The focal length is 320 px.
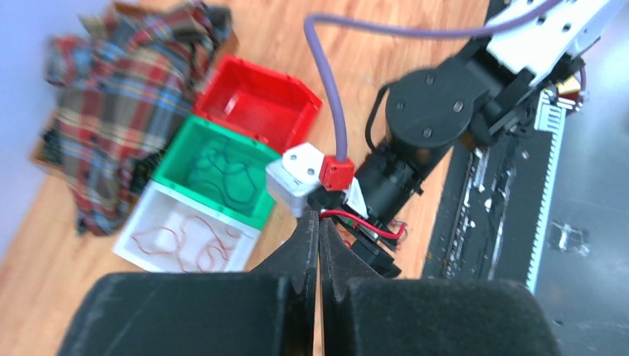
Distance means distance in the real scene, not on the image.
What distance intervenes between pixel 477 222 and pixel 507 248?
0.060 meters

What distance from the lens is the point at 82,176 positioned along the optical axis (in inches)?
20.25

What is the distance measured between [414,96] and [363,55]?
427 millimetres

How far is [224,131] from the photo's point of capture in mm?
506

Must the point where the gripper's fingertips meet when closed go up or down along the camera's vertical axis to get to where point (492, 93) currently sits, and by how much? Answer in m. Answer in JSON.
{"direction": "up", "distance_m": 0.092}

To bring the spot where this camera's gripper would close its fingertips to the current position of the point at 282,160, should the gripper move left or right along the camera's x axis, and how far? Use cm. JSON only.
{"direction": "left", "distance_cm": 2.7}

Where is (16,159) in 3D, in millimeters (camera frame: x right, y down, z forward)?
(-522, -37, 545)

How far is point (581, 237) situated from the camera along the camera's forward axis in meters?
0.496

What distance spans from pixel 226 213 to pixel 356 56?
0.377 m

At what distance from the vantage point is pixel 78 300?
540 mm

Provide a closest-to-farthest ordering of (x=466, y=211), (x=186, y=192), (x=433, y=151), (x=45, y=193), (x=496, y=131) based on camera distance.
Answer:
(x=433, y=151) → (x=496, y=131) → (x=186, y=192) → (x=466, y=211) → (x=45, y=193)

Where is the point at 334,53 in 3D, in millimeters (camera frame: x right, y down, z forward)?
(28, -244, 612)

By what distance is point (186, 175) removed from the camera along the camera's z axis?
561 mm

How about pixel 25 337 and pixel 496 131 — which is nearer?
pixel 496 131

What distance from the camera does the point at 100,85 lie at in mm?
456

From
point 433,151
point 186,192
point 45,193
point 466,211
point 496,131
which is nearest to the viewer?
point 433,151

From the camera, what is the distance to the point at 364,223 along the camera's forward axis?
0.831ft

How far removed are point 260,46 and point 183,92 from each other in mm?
213

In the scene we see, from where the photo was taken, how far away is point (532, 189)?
0.519m

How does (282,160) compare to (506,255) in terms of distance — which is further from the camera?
(506,255)

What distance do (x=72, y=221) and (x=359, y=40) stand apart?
0.629m

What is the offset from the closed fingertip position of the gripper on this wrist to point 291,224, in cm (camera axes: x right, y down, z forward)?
(-4.7, 5.4, 39.3)

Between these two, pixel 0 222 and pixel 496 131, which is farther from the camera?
pixel 0 222

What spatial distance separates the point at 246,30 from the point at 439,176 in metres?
0.468

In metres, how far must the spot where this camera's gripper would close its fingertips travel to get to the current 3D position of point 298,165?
0.087

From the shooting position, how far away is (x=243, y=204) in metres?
0.551

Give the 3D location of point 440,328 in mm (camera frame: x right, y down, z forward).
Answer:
(12, 14, 31)
